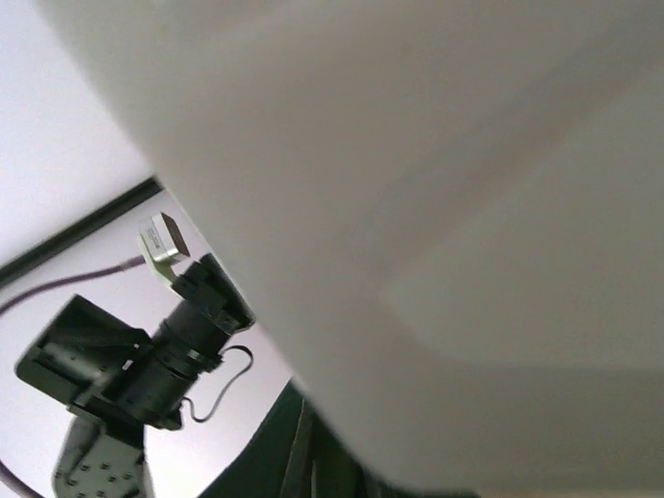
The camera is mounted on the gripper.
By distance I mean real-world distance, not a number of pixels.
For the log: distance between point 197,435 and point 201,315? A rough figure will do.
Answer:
23 inches
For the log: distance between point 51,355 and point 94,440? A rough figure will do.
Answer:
3 inches
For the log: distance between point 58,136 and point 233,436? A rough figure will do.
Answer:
24 inches
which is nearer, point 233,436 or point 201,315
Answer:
point 201,315
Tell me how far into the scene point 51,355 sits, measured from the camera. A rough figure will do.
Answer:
12 inches
